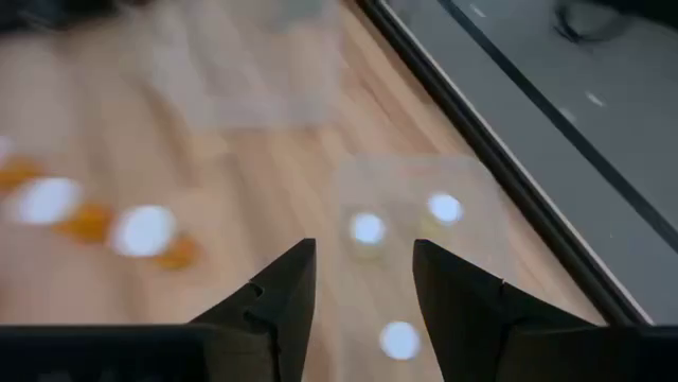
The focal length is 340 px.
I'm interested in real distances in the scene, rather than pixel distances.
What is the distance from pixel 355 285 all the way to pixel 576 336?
29.8 centimetres

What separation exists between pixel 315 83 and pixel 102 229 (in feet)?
0.944

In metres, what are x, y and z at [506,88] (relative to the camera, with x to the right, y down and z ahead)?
(0.928, -0.578, 1.889)

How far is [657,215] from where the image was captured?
5.160ft

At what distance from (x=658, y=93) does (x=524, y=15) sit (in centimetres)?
84.9

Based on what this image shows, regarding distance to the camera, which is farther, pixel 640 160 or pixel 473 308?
pixel 640 160

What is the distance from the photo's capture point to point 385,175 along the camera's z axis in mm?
388

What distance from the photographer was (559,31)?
2.046m

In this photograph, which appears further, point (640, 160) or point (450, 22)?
point (450, 22)

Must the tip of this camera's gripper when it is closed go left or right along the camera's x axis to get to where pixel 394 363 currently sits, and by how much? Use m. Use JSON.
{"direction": "right", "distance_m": 0.039}

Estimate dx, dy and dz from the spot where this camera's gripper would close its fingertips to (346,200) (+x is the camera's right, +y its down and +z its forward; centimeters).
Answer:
(-0.2, -1.1, 26.3)

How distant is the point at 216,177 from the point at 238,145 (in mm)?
46

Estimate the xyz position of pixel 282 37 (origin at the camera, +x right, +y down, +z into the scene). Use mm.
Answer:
(-77, -213, 468)

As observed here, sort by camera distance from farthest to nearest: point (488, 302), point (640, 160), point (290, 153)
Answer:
point (640, 160) → point (290, 153) → point (488, 302)

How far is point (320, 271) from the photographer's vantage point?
0.339 meters

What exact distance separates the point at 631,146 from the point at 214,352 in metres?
2.261

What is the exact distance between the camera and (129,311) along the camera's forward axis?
318 millimetres

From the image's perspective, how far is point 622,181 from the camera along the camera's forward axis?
5.415 ft

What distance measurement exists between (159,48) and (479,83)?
181.0 centimetres

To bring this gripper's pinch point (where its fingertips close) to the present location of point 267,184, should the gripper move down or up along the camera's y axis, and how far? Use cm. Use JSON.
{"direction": "up", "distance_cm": 2.9}

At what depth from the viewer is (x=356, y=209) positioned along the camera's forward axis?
0.367 metres

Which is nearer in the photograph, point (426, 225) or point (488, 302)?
point (488, 302)

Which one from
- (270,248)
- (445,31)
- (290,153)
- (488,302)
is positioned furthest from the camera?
(445,31)

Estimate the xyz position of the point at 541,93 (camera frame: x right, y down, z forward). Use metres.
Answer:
(1.100, -0.538, 1.849)

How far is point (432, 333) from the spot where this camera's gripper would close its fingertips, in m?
0.030

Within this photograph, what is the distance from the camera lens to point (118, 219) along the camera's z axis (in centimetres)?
35.6

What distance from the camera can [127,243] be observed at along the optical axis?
27.7cm
